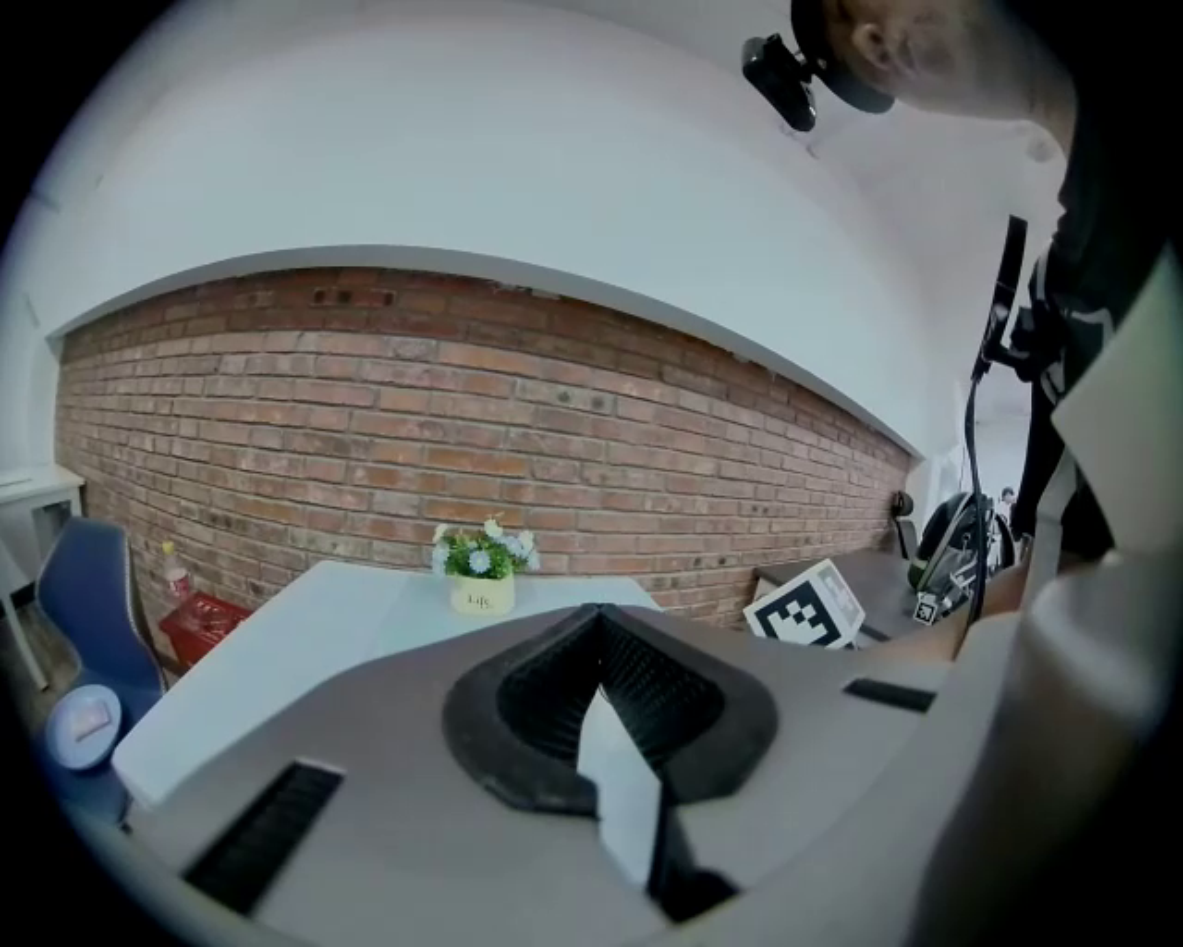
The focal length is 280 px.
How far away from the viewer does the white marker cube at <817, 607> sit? about 16.5 cm
